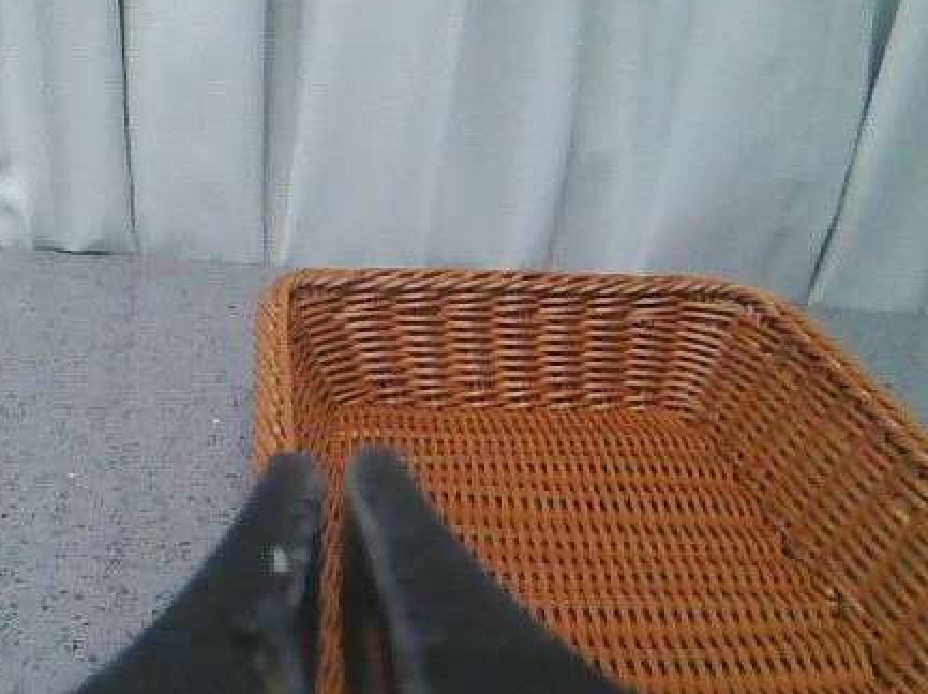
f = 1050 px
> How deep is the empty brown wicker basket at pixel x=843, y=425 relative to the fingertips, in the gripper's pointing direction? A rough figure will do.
262 millimeters
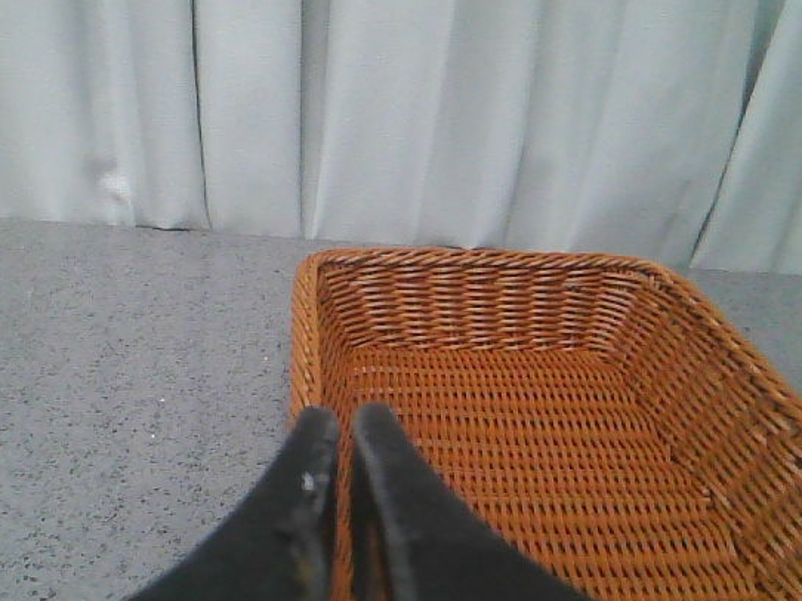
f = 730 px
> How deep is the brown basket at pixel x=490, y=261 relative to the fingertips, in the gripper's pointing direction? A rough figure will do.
345 millimeters
